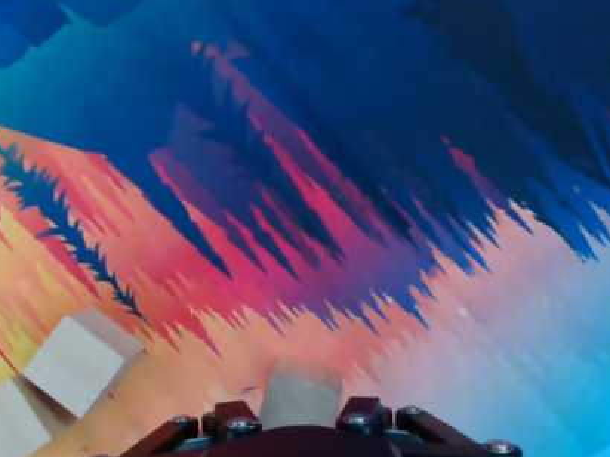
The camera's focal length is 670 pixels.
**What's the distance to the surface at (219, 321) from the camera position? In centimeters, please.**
29cm

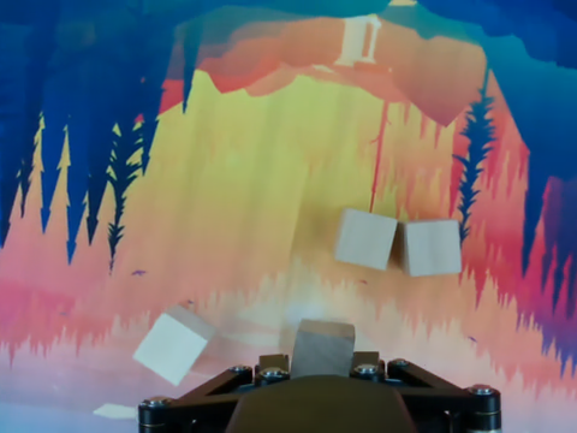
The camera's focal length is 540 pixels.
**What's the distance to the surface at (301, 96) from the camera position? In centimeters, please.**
33cm

